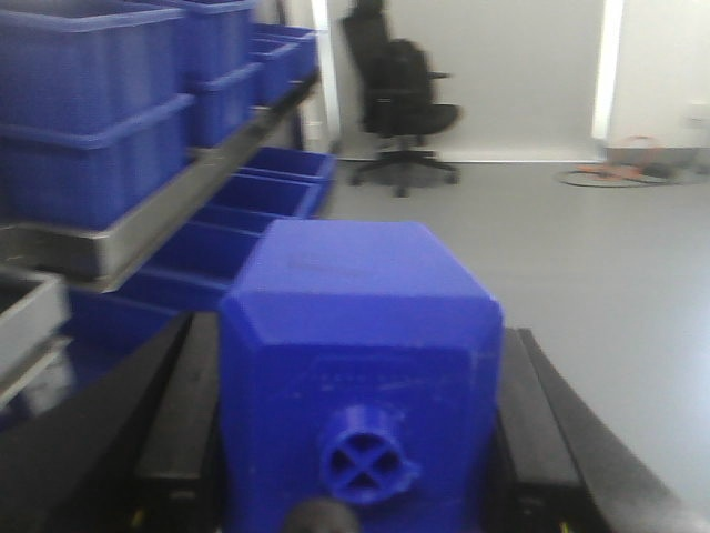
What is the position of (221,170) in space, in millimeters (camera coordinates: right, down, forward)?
(-290, -171, 1312)

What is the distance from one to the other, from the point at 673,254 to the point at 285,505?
2.600m

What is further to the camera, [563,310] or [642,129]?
[642,129]

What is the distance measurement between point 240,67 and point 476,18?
2.390 metres

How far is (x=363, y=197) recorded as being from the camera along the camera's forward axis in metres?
3.183

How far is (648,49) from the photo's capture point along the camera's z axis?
3.142 metres

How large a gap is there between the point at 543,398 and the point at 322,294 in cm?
4.2

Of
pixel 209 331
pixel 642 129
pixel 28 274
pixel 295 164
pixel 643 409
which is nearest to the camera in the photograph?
pixel 209 331

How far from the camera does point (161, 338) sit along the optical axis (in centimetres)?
10.7

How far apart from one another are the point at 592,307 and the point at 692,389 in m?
0.467

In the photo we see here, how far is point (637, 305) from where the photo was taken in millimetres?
1962

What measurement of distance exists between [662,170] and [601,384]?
2079 millimetres

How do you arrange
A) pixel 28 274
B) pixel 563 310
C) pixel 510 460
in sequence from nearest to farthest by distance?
pixel 510 460 < pixel 28 274 < pixel 563 310

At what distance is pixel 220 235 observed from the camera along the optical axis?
176.3cm

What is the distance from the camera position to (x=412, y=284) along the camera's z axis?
9.0cm

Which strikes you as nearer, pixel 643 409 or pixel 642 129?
pixel 643 409

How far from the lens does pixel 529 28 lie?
129.42 inches

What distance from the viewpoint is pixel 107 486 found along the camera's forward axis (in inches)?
2.84

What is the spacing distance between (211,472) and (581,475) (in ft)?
0.177

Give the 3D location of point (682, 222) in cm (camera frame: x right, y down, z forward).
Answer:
(157.9, -8.9, 255.7)

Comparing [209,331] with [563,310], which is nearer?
[209,331]

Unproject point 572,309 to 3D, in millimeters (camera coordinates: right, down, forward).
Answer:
(825, 241, 1969)

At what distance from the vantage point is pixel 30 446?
0.233ft
